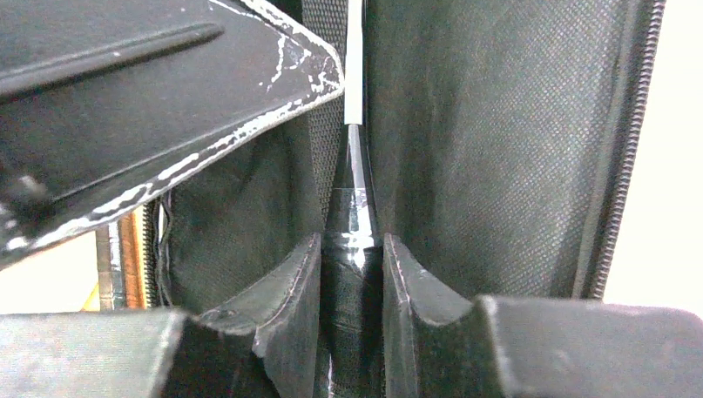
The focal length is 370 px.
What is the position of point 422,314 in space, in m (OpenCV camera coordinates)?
(0.013, 0.021, 0.069)

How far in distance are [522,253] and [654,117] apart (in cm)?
11.6

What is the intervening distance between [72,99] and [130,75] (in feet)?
0.035

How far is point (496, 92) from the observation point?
0.159 meters

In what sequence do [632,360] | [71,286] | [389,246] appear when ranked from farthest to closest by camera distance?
[71,286], [389,246], [632,360]

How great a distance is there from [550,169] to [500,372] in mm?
129

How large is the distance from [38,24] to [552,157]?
15.3 centimetres

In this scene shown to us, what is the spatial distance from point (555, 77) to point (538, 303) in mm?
140

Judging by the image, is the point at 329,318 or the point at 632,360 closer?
the point at 632,360

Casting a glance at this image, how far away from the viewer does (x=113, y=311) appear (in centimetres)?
3.5

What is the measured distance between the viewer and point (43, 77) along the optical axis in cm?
6.2

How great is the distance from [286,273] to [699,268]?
0.194m

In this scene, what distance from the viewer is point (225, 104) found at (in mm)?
85

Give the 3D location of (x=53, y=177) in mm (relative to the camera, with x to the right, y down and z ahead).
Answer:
(-54, -4, 67)

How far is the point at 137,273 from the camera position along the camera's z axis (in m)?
0.295

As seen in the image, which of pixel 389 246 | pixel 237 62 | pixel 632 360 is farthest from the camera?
pixel 389 246

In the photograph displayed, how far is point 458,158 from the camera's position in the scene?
16.9cm

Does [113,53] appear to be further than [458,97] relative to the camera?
No

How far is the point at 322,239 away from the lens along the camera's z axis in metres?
0.140

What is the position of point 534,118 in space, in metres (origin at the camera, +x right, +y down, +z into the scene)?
(0.073, -0.032, 0.148)

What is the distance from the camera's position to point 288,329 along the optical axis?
0.073 meters

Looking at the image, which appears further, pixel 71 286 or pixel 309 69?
pixel 71 286

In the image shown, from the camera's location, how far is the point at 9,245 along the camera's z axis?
6.0 cm
